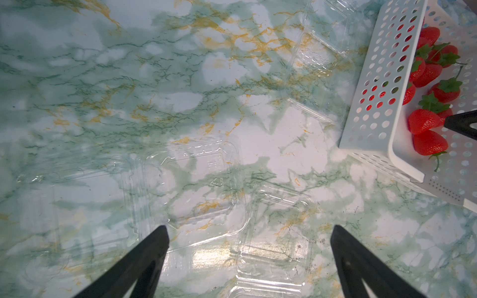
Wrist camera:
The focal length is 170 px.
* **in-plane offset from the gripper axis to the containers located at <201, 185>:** Left: 57 mm / down: 54 mm
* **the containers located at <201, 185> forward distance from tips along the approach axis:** 100 mm
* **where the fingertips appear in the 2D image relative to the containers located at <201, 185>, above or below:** Below
